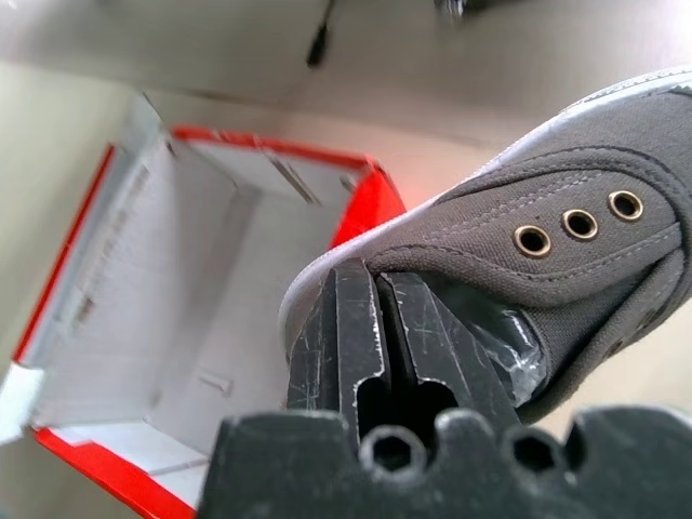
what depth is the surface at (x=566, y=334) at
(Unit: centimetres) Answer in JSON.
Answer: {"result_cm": 9.6}
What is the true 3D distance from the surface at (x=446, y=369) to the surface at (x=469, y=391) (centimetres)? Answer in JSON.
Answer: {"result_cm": 0.5}
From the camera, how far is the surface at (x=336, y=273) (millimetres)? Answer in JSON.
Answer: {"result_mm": 90}
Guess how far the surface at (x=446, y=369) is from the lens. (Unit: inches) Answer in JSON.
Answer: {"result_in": 2.5}
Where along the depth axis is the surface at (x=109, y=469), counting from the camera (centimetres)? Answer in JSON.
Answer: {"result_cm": 22.2}
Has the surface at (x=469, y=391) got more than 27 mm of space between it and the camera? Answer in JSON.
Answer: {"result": true}
